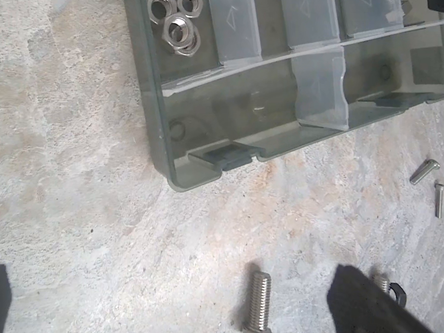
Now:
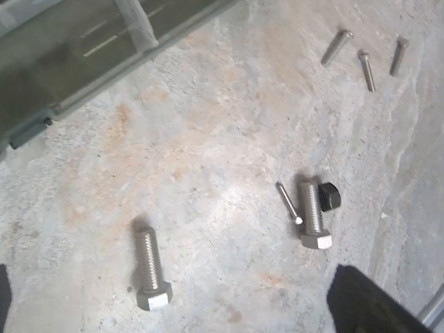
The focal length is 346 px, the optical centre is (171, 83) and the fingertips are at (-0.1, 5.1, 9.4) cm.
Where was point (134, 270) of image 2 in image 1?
[240, 306]
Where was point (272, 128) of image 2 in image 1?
[365, 221]
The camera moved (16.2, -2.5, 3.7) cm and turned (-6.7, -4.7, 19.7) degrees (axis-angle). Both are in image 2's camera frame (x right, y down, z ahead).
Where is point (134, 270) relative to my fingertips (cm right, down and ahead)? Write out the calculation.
Same point in image 1: (240, 306)
Lens distortion: small
Without the rotation = (240, 306) rotated by (6.7, 4.7, -19.7) degrees = (327, 220)
Shift in x = 327 - 134 = 193 px
Pixels from centre = 327 - 171 = 156 px
Depth = (focal length * move right - pixels from centre * move ahead) / shift = (346 * 16.2 - 156 * 3.7) / 193 = (5605.2 - 577.2) / 193 = 5028 / 193 = 26.1 cm
Right of the camera ≈ -2.8 cm
Down from the camera ≈ 13.1 cm
From the fingertips = (right, down, depth) - fingertips = (-2.8, 13.1, 26.1) - (-0.1, 5.1, 9.4) = (-2.7, 8.0, 16.7) cm
Would the fingertips close on that exact spot? no
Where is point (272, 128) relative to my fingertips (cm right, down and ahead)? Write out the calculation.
Same point in image 1: (365, 221)
Lens distortion: small
Without the rotation = (365, 221) rotated by (6.7, 4.7, -19.7) degrees = (428, 104)
Shift in x = 428 - 272 = 156 px
Pixels from centre = 428 - 171 = 257 px
Depth = (focal length * move right - pixels from centre * move ahead) / shift = (346 * 16.2 - 257 * 3.7) / 156 = (5605.2 - 950.9) / 156 = 4654.3 / 156 = 29.8 cm
Right of the camera ≈ 8.7 cm
Down from the camera ≈ 3.7 cm
From the fingertips = (right, down, depth) - fingertips = (8.7, 3.7, 29.8) - (-0.1, 5.1, 9.4) = (8.8, -1.4, 20.4) cm
Would the fingertips close on that exact spot? no
